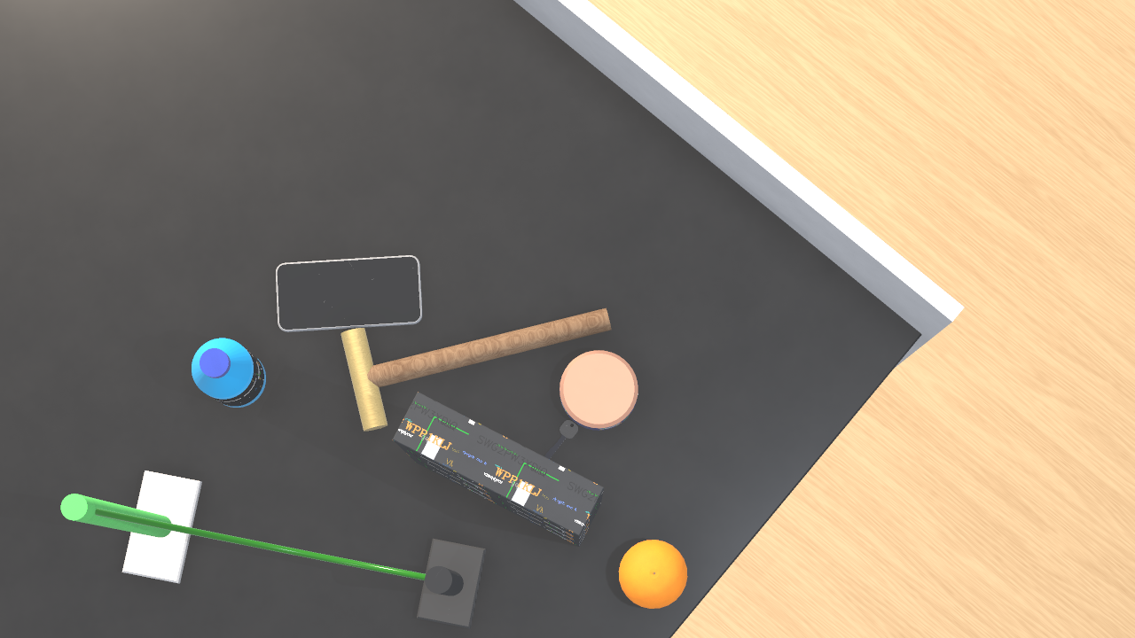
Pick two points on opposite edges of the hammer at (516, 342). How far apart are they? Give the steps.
True size ≈ 28.7 cm
Edges: (352, 382), (609, 321)
Size in the image = sqrt((609 - 352)^2 + (382 - 321)^2) = 264 px
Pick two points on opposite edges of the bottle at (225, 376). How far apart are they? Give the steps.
True size ≈ 6.2 cm
Edges: (211, 396), (246, 349)
Size in the image = sqrt((246 - 211)^2 + (396 - 349)^2) = 59 px
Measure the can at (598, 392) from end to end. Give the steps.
True size ≈ 8.6 cm
Edges: (598, 350), (598, 430)
Size in the image = 430 - 350 = 80 px
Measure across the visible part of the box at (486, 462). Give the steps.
True size ≈ 20.3 cm
Edges: (403, 420), (593, 518)
Size in the image = sqrt((593 - 403)^2 + (518 - 420)^2) = 214 px
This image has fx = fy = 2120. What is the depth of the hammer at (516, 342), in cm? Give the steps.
Depth = focal length * true size / size in the image = 2120 * 28.7 / 264 = 230.5 cm
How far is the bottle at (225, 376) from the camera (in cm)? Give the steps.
Depth = focal length * true size / size in the image = 2120 * 6.2 / 59 = 222.8 cm
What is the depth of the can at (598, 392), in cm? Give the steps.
Depth = focal length * true size / size in the image = 2120 * 8.6 / 80 = 227.9 cm
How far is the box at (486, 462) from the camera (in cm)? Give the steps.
Depth = focal length * true size / size in the image = 2120 * 20.3 / 214 = 201.1 cm
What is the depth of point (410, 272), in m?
2.34
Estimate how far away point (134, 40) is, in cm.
238.3
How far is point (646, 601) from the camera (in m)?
2.24
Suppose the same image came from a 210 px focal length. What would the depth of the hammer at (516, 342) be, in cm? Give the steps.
Depth = focal length * true size / size in the image = 210 * 28.7 / 264 = 22.8 cm
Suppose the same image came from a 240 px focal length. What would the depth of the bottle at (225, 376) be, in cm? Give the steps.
Depth = focal length * true size / size in the image = 240 * 6.2 / 59 = 25.2 cm
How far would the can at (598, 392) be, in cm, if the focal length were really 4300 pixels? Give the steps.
Depth = focal length * true size / size in the image = 4300 * 8.6 / 80 = 462.2 cm
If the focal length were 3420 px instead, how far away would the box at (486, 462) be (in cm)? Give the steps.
Depth = focal length * true size / size in the image = 3420 * 20.3 / 214 = 324.4 cm
